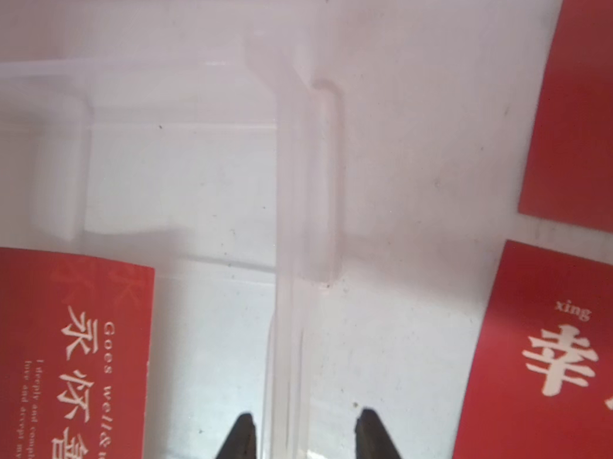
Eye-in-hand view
Which direction, left or right, aligns the end effector with the drawer postcard at (70, 405)? Reply in plain English.
Pretty sure it's left.
